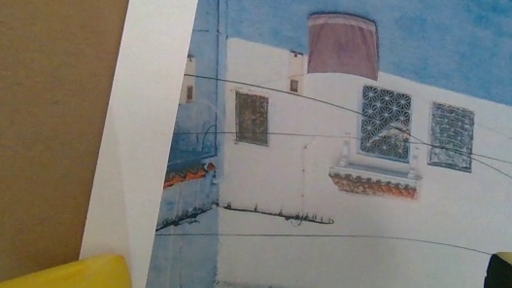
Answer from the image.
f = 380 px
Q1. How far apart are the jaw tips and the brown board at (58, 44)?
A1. The fingertips are 82 mm from the brown board at (58, 44).

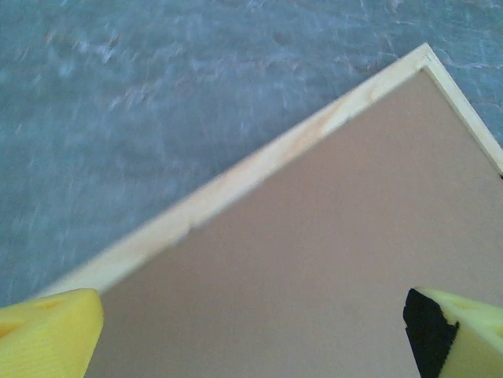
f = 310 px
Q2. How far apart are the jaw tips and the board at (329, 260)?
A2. The fingertips are 120 mm from the board at (329, 260).

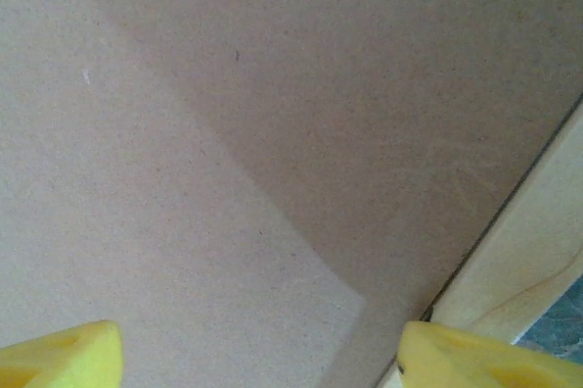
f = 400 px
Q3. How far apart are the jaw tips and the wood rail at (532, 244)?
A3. The fingertips are 62 mm from the wood rail at (532, 244).

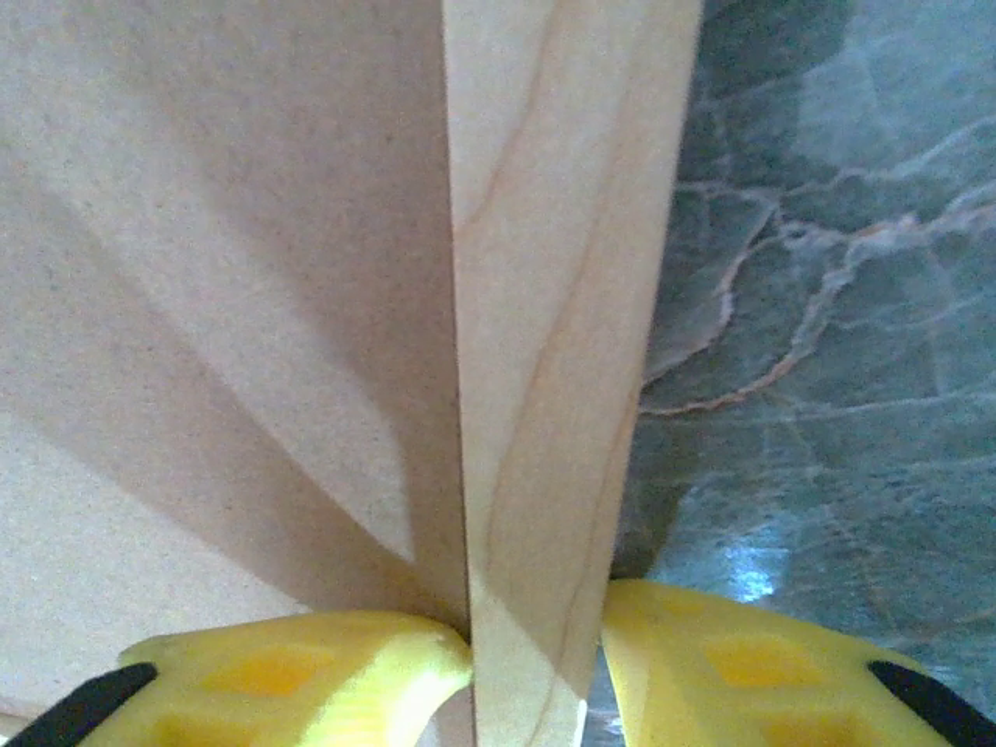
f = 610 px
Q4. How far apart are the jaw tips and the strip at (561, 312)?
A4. The fingertips are 59 mm from the strip at (561, 312).

